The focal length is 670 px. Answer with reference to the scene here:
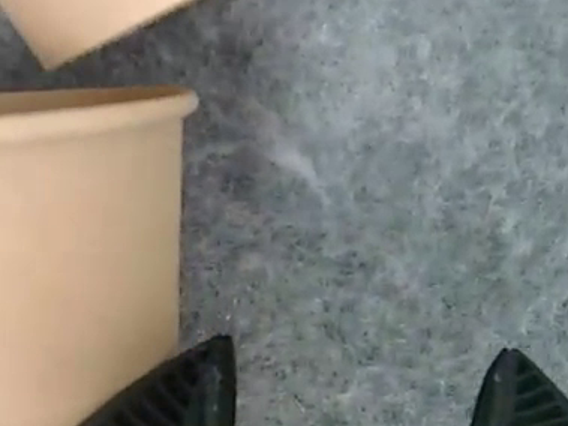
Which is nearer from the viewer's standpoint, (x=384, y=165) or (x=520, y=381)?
(x=520, y=381)

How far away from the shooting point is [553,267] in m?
0.163

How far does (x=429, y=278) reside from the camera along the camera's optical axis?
15.9cm

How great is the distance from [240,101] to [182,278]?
41 millimetres

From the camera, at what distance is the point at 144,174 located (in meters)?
0.101

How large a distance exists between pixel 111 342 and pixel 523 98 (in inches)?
4.25

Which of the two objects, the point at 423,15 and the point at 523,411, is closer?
the point at 523,411

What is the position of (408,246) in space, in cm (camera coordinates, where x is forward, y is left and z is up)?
(15.7, -2.9, -0.8)

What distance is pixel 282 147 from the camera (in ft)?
0.490

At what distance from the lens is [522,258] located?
0.161m

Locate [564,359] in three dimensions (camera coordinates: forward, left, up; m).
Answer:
(0.167, -0.070, -0.037)

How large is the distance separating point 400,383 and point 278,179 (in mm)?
58

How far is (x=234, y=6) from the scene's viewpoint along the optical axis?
0.144 m

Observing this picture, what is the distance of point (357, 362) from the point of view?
159mm

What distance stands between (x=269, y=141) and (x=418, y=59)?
0.125 feet

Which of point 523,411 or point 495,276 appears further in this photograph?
point 495,276

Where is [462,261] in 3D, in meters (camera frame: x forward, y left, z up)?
(0.159, -0.042, -0.012)

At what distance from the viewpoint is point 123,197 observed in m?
0.098

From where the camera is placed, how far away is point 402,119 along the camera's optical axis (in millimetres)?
153

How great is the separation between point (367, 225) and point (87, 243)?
0.251 feet

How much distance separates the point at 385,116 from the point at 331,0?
0.027 meters
